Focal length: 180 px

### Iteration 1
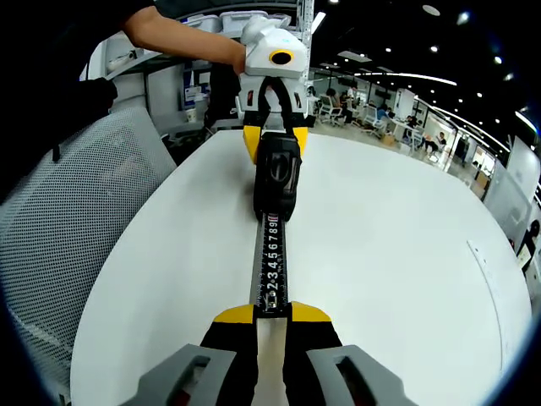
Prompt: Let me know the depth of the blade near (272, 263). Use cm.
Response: 14.3 cm

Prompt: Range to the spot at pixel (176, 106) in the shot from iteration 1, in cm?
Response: 188.8 cm


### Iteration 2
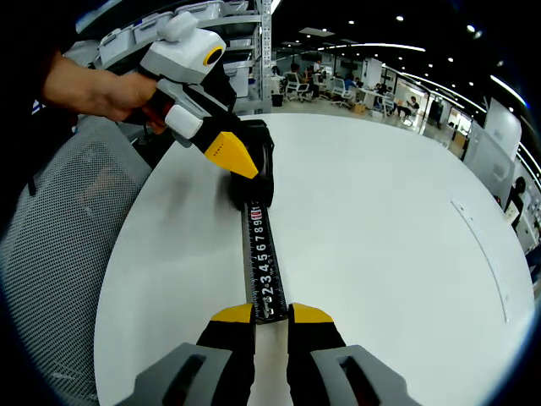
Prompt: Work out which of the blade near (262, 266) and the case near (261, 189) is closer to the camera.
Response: The blade

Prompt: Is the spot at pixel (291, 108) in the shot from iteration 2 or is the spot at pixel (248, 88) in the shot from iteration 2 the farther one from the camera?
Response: The spot at pixel (291, 108) in the shot from iteration 2

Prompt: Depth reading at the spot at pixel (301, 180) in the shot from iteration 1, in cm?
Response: 27.3 cm


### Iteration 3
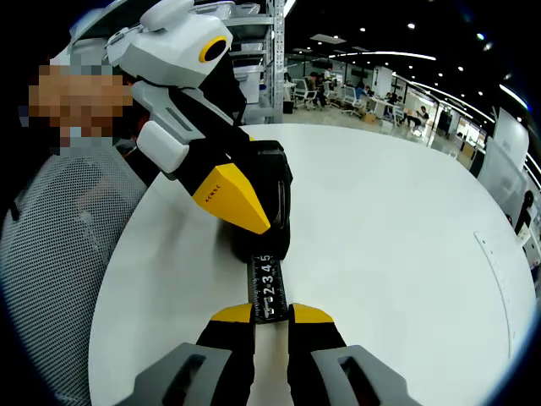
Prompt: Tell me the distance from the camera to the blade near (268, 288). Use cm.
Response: 11.9 cm

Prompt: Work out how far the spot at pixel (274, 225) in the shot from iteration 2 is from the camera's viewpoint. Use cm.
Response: 18.6 cm

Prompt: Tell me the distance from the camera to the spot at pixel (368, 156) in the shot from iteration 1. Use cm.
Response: 40.8 cm

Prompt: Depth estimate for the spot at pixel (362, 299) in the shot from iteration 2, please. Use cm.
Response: 13.0 cm

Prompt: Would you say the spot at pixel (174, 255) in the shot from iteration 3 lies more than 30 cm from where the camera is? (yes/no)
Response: No

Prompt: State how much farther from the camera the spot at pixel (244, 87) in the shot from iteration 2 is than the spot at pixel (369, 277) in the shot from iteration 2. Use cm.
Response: 72.5 cm

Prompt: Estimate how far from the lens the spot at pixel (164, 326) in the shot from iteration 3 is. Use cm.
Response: 10.5 cm

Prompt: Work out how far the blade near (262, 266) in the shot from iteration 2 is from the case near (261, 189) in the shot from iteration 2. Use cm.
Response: 8.3 cm

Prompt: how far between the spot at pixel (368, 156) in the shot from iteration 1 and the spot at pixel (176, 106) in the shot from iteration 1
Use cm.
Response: 257.3 cm

